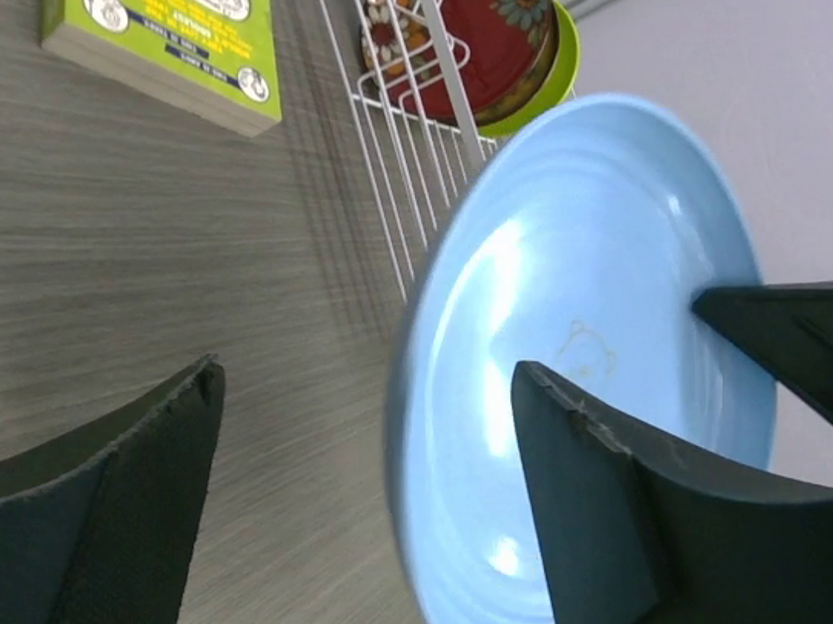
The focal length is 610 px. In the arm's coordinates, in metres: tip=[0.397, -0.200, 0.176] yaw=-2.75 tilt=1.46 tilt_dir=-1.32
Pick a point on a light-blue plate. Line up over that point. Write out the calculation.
Light-blue plate: pixel (580, 246)
Going straight down, the gripper lands at: (372, 369)
Gap right in the picture ≈ 0.083 m
Gap up in the picture ≈ 0.067 m
Picture right, in the arm's axes = (cos(yaw), sin(yaw)) = (cos(-2.75), sin(-2.75)) = (-0.924, -0.382)
Picture up, in the arm's axes = (-sin(yaw), cos(yaw)) = (0.382, -0.924)
Move = gap right * picture right + gap up * picture up = 0.083 * (-0.924, -0.382) + 0.067 * (0.382, -0.924) = (-0.051, -0.094) m
Goal = tip + move = (0.397, -0.200) + (-0.051, -0.094) = (0.346, -0.294) m
Length of the move = sqrt((-0.051)^2 + (-0.094)^2) = 0.107 m
Already lined up (within 0.02 m)? 0.107 >= 0.02, so no
